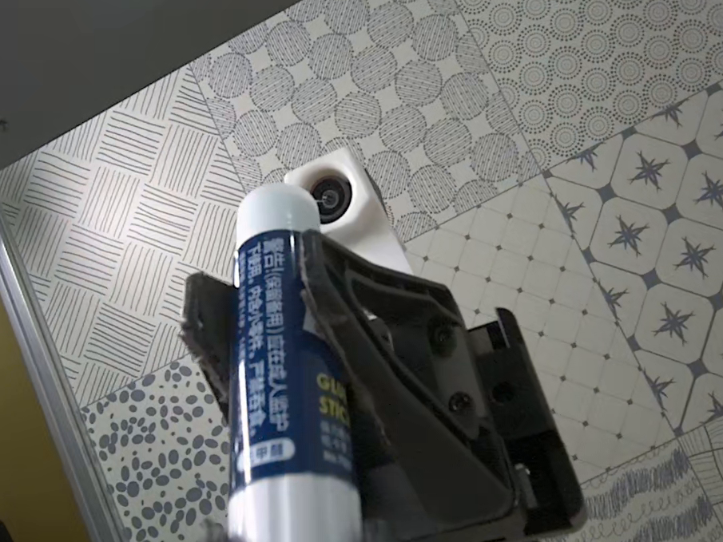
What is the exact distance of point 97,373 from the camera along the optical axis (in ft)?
2.212

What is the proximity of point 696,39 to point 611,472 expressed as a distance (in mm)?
511

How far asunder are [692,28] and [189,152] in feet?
2.154

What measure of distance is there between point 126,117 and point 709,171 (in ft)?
2.453

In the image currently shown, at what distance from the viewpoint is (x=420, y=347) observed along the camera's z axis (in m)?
0.157

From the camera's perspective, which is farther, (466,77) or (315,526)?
(466,77)

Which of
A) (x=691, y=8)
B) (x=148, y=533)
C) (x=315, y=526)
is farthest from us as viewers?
(x=691, y=8)

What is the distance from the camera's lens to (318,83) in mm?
692

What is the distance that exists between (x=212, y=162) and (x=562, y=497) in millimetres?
617

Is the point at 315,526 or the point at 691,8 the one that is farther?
the point at 691,8

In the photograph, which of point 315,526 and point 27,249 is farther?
point 27,249

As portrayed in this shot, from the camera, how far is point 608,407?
0.704 m

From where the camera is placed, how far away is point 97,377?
0.674 m

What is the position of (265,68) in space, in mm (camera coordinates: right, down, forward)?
(-130, -251, 690)

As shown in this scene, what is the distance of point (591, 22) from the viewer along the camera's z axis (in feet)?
2.354

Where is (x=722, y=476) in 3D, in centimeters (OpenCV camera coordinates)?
(41.6, 22.3, 70.4)

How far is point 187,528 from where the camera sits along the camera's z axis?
67.5 cm

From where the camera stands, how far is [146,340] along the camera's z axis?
2.226 ft

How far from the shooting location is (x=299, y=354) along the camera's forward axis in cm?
10.8

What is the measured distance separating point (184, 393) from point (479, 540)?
59.9cm

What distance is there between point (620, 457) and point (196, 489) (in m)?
0.521

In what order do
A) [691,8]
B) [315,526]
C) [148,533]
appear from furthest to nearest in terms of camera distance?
[691,8]
[148,533]
[315,526]

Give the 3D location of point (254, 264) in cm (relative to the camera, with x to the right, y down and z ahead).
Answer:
(-2.6, -0.2, 12.3)
